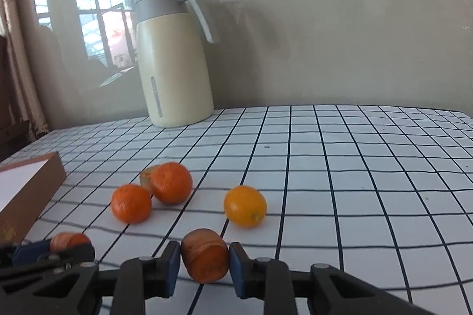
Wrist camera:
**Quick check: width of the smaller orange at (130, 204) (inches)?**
Best guess: 1.5 inches.

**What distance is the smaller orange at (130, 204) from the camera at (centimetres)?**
Around 23.6 centimetres.

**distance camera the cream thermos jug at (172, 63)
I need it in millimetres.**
It's 440 millimetres away.

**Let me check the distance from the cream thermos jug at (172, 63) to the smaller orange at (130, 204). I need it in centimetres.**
31.1 centimetres or so.

